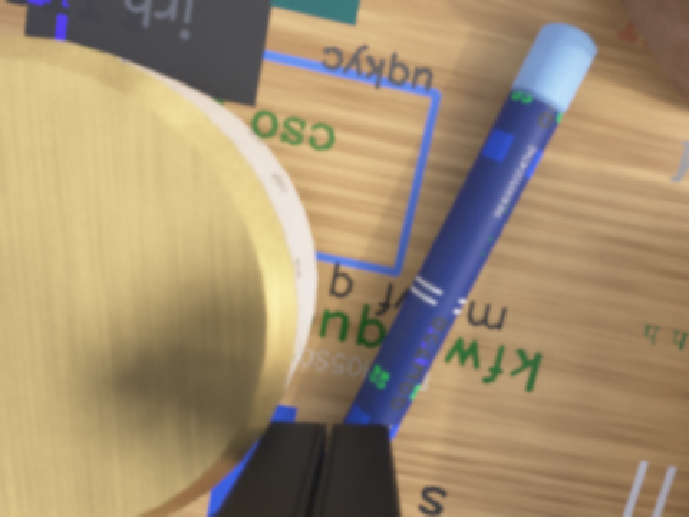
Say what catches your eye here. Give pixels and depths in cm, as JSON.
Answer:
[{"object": "can", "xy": [99, 285], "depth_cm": 8.7}, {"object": "marker", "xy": [474, 223], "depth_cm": 10.4}]

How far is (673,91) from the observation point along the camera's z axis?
0.353 ft

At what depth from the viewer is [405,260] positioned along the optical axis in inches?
4.65

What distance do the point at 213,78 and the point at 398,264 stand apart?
56mm

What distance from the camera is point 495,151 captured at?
10.2 centimetres

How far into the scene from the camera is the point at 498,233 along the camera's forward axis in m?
0.11

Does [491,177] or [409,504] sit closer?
[491,177]

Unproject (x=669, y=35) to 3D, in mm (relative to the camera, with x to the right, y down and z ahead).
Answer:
(63, -43, 98)

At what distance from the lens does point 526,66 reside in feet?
0.33

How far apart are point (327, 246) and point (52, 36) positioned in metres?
0.07

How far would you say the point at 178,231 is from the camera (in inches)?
3.32

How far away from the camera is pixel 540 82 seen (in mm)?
99

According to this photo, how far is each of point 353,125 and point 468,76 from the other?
2.6 cm

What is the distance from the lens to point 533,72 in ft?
0.33

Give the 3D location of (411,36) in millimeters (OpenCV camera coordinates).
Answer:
(14, -46, 110)
